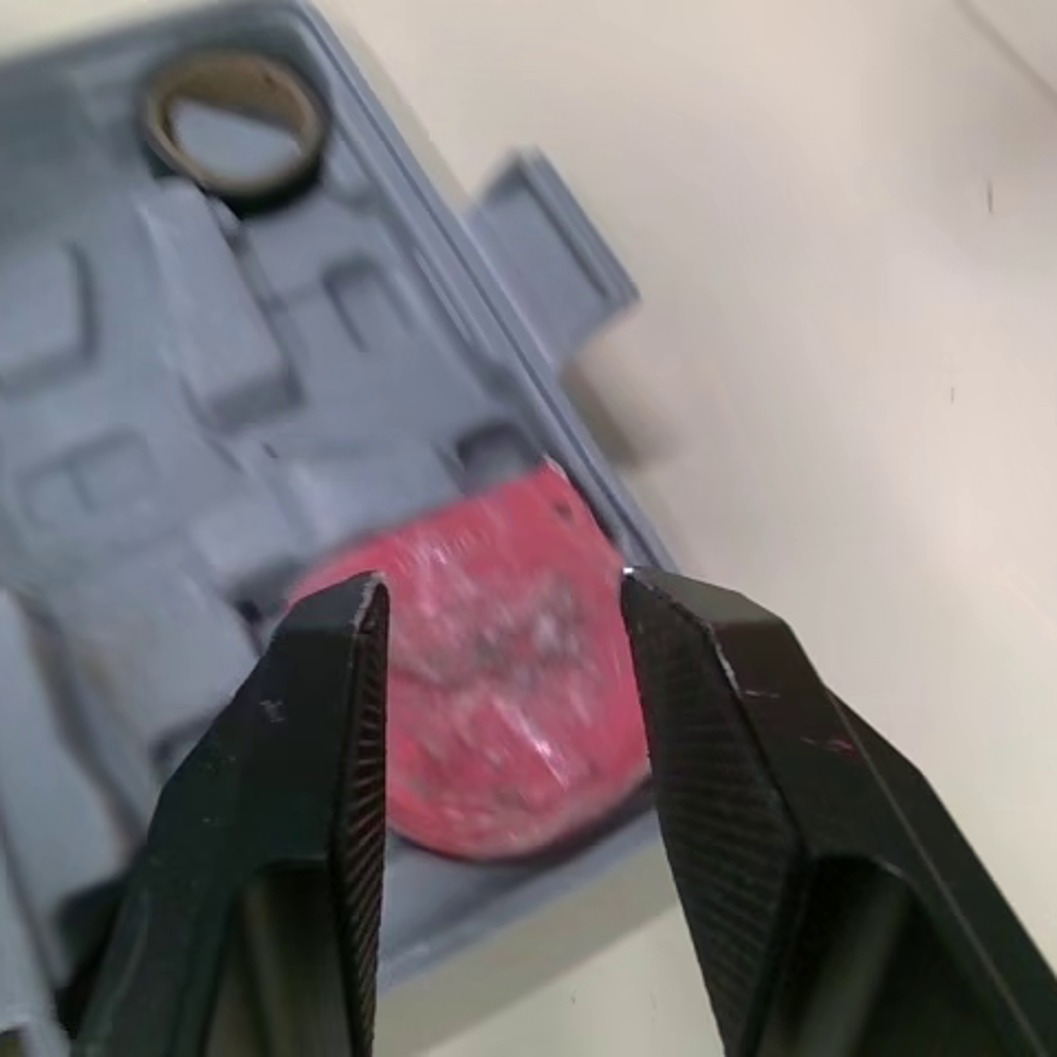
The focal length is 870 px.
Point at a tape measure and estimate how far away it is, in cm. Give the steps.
Position in the image: (485, 681)
Edge pixels: (423, 513), (571, 835)
Apparent size = √((571 - 423)² + (835 - 513)²) = 354 px
Actual size ≈ 5.9 cm
Distance = focal length · actual size / apparent size = 870 · 5.9 / 354 = 14.5 cm
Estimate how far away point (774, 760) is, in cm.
6.3
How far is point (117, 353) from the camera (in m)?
0.178
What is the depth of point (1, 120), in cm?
19.0
